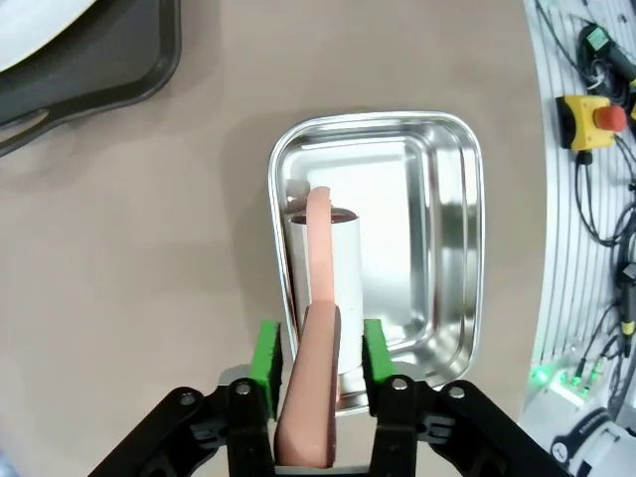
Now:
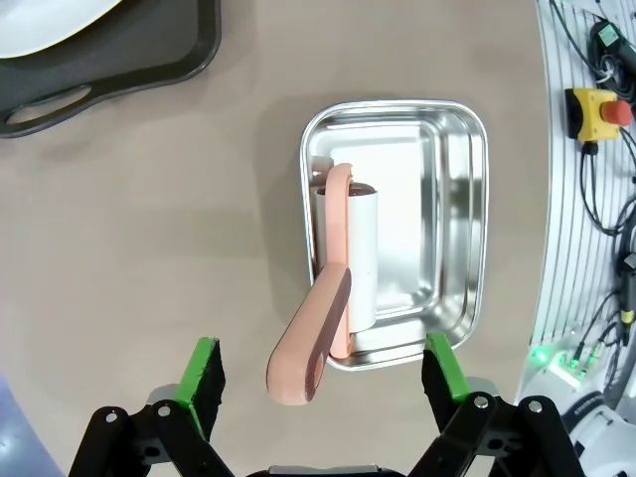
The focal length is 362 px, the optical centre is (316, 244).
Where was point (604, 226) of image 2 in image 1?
[601, 237]
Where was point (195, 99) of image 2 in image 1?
[157, 121]
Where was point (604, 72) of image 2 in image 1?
[595, 77]
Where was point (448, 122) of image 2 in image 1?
[436, 136]
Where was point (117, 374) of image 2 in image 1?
[91, 415]
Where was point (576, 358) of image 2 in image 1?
[578, 375]
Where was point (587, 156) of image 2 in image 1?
[582, 166]
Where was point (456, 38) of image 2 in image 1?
[441, 44]
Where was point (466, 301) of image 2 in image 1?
[463, 333]
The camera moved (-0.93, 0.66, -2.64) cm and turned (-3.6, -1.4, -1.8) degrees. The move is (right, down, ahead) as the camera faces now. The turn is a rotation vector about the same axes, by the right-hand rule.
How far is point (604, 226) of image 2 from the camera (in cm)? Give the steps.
In image 1: (601, 237)
Lens distortion: too large to triangulate
Depth by eye ≈ 50.8 cm
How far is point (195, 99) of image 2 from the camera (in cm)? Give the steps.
In image 1: (157, 121)
Lens distortion: too large to triangulate
Depth by eye ≈ 23.5 cm
